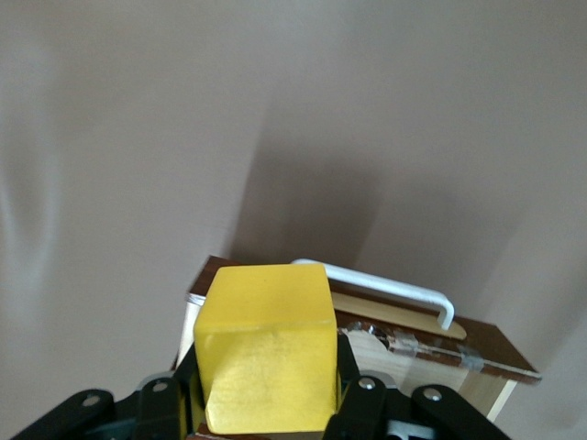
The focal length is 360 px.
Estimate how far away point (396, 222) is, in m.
0.462
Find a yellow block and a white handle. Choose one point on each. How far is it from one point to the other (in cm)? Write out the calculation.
Yellow block: at (266, 325), depth: about 12.2 cm
White handle: at (428, 297), depth: about 32.9 cm
Difference in the image plane: about 13.8 cm
Depth difference = 32.9 - 12.2 = 20.7 cm
Total distance = sqrt(difference in the image plane^2 + depth difference^2) = sqrt(13.8^2 + 20.7^2) = 24.9 cm
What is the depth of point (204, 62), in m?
0.397
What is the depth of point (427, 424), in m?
0.098
